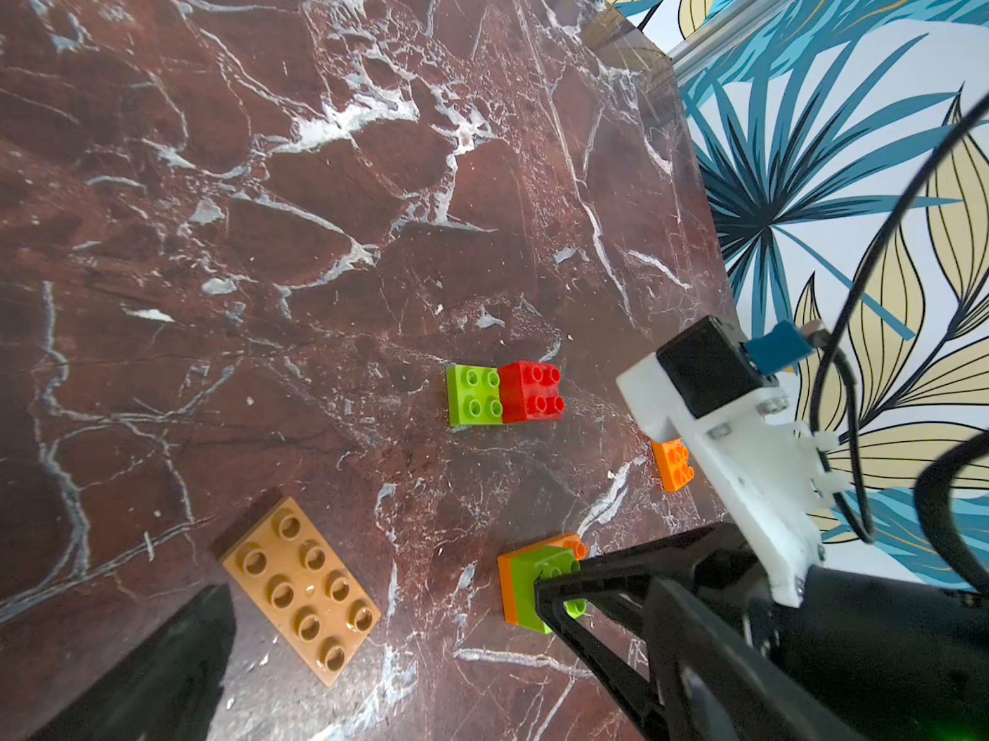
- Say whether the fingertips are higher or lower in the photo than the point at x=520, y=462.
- lower
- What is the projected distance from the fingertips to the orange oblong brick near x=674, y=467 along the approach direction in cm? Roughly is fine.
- 22 cm
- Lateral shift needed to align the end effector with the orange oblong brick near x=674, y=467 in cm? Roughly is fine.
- right 20 cm
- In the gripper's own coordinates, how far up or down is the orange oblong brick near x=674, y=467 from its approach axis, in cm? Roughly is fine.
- down 15 cm
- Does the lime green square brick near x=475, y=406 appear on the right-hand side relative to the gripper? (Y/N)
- Y
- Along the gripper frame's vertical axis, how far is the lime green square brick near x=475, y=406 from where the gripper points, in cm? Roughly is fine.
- down 4 cm
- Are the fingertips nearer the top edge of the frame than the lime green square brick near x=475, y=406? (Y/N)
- N
